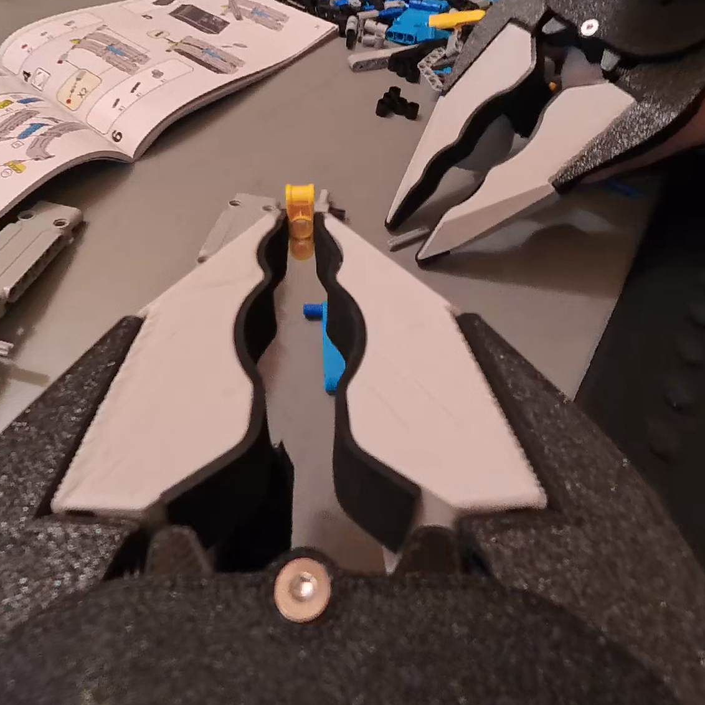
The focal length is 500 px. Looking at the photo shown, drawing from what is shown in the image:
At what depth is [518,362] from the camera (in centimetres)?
8.9

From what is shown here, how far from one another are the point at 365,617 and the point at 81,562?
0.033 m

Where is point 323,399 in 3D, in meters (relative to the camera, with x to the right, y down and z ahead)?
(-0.012, 0.016, 0.199)

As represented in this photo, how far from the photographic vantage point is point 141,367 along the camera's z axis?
82 millimetres

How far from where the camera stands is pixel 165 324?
0.090 m

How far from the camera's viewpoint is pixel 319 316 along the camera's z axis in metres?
0.214

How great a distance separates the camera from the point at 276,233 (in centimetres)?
11.7

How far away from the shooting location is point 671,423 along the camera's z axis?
193 millimetres

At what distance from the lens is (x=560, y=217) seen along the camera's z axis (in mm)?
262

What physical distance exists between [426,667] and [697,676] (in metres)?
0.027

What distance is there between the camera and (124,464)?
0.227ft

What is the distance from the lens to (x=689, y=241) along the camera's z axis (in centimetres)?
24.2

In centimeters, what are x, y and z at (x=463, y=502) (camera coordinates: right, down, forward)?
(1.4, 1.8, 7.0)

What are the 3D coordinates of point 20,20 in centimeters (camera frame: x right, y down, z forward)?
(-22.6, -22.5, 28.7)
